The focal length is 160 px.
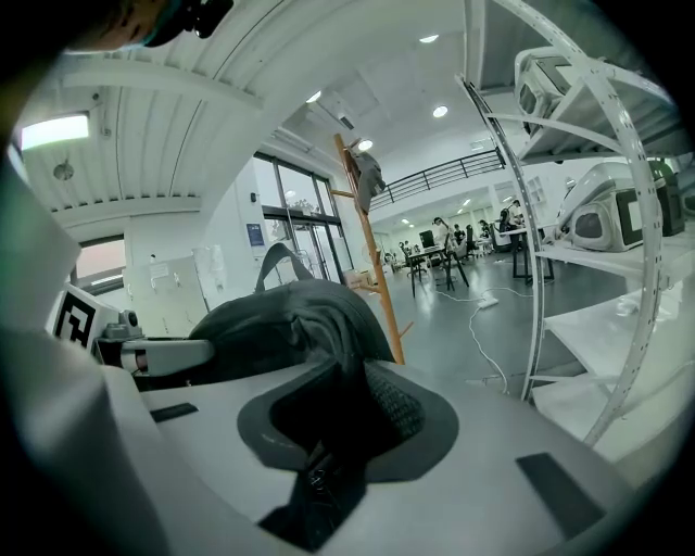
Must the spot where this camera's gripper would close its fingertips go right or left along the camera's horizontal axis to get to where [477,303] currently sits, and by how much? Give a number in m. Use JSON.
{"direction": "right", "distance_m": 1.598}

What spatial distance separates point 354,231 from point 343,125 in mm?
3590

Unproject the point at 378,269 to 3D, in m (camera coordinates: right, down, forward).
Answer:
(0.105, -0.031, 0.610)

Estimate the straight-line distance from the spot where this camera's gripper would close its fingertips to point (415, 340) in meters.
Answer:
1.70

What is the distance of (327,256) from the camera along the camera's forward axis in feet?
16.55

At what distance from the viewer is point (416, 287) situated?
11.539 ft

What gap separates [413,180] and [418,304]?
16.183 ft

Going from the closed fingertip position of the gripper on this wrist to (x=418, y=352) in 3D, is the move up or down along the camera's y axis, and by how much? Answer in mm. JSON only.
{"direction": "down", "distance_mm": 614}

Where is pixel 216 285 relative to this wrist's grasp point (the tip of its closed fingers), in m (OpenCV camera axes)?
(-1.807, 0.040, 1.753)

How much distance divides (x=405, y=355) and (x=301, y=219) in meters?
4.18

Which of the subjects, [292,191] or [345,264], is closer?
[292,191]

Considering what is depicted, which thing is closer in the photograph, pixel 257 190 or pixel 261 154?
pixel 257 190

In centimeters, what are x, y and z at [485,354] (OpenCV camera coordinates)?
(99.3, 56.1, 93.6)

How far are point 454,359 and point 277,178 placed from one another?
5.04m

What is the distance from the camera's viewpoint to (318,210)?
5.07m

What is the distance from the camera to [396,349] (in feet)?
2.10

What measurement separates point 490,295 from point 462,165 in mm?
5204

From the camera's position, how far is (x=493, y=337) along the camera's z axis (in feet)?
3.49

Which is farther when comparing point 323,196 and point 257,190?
point 323,196

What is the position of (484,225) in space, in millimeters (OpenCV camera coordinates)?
(4370, -1725, 4325)

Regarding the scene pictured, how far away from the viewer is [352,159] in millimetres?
556

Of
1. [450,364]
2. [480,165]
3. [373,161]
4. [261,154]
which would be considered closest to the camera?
[373,161]

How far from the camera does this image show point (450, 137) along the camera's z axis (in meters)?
4.14

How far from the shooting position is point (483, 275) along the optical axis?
264.8cm

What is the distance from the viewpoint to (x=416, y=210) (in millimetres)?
5562

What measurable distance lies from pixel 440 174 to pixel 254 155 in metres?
5.81

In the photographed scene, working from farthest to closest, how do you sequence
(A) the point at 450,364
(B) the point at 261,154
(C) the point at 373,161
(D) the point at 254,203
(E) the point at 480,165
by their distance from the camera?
(E) the point at 480,165 > (B) the point at 261,154 > (D) the point at 254,203 > (A) the point at 450,364 > (C) the point at 373,161
